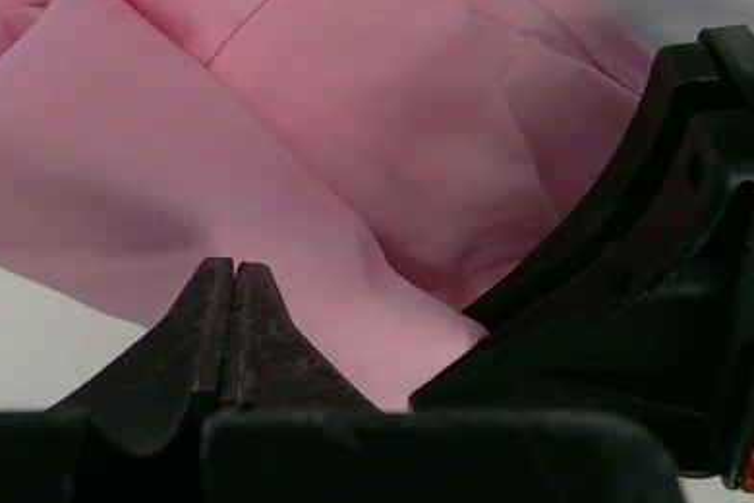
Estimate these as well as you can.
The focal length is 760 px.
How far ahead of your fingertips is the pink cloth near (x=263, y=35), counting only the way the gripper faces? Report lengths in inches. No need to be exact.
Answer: 3
